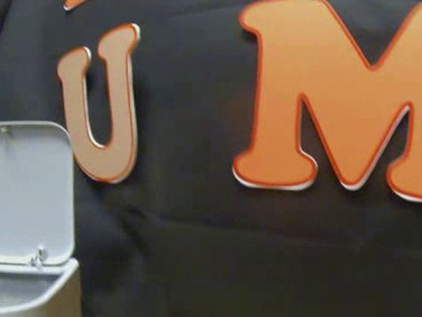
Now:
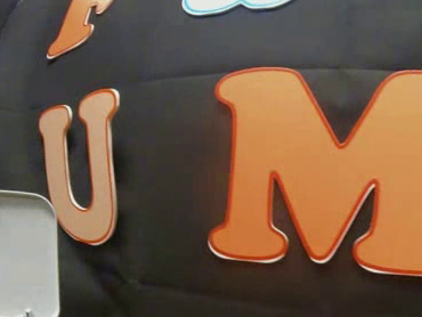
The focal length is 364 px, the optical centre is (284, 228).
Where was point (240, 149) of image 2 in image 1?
[266, 74]
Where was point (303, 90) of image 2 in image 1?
[331, 16]
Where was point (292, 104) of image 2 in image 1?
[320, 28]
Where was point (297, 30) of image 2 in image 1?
out of view
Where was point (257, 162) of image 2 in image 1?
[284, 85]
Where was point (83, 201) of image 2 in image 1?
[102, 138]
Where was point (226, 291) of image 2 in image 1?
[250, 223]
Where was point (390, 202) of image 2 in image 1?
out of view
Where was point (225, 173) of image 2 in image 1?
[251, 101]
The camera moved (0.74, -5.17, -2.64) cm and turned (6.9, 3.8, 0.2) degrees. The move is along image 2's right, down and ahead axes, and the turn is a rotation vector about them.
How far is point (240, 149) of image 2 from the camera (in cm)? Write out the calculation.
Same point in image 1: (266, 74)
Lens distortion: too large to triangulate
Estimated depth ≈ 50.1 cm
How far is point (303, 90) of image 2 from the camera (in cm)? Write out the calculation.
Same point in image 1: (331, 16)
Lens distortion: too large to triangulate
Estimated depth ≈ 47.2 cm
